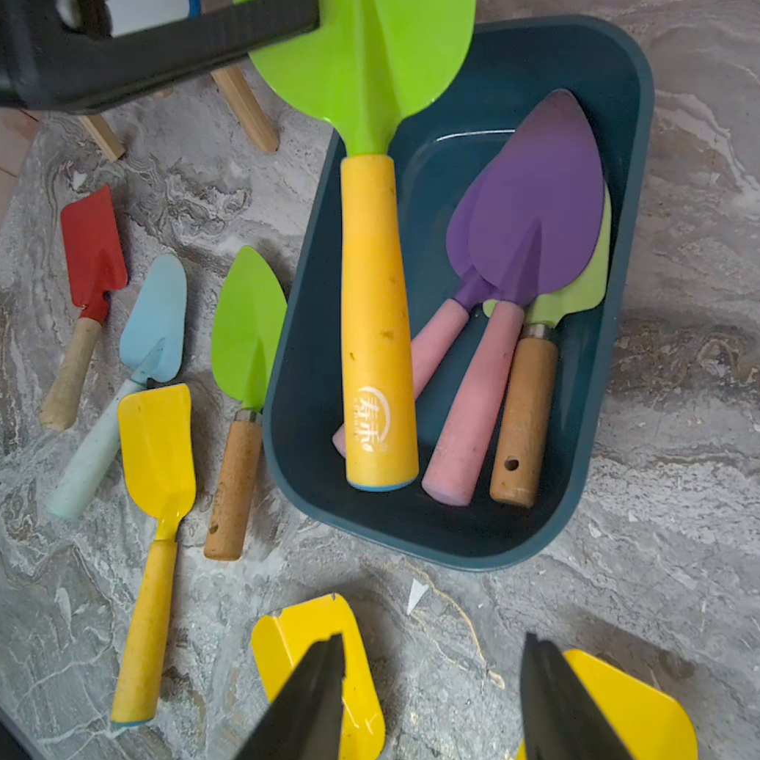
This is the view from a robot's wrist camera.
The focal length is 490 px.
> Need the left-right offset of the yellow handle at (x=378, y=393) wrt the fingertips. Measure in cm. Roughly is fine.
Left by 2 cm
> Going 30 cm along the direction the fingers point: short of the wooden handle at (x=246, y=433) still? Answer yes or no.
No
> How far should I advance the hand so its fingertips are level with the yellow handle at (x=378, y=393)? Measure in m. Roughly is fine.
0.08 m
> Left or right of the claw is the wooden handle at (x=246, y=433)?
Left
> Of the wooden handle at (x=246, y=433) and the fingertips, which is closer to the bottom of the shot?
The fingertips
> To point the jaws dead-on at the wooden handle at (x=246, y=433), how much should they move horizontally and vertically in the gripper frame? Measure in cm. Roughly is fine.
Left by 13 cm / down by 8 cm
